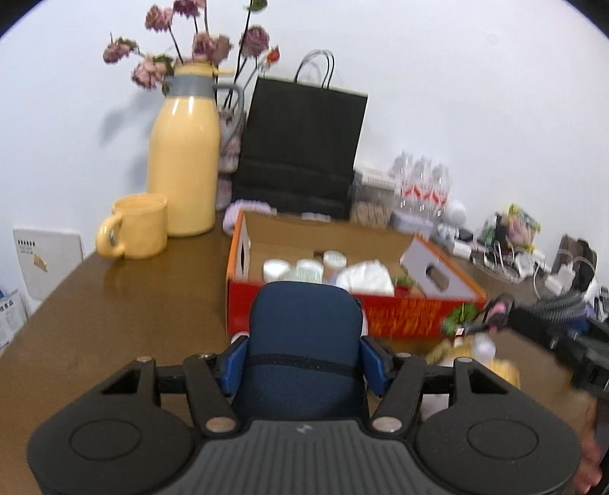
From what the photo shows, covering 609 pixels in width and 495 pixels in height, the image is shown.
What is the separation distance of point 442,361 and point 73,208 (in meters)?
1.018

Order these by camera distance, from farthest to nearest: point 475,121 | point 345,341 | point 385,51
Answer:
point 475,121 → point 385,51 → point 345,341

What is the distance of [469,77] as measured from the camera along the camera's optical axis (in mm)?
575

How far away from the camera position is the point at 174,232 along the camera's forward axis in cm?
46.0

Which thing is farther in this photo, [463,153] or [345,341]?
[463,153]

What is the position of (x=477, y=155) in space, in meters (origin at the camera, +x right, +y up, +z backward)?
(0.530, 0.368, -0.694)

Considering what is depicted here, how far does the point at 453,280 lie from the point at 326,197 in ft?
1.138

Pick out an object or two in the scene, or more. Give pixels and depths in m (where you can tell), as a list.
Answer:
- dark blue zip case (305,342): 0.120 m
- red cardboard box (244,304)

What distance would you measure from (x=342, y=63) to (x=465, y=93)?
0.377 meters

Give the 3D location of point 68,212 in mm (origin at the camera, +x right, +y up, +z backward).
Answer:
(-775, 205, -666)

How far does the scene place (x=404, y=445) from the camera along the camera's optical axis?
0.168 ft

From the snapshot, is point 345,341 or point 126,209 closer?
point 345,341

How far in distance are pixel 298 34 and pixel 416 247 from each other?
59.5 centimetres

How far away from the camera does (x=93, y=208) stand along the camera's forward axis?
2.224 ft

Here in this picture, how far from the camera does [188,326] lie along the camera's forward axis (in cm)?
28.5

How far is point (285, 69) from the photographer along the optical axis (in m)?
0.564

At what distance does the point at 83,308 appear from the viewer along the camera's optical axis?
0.855 ft

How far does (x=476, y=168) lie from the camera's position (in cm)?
71.5
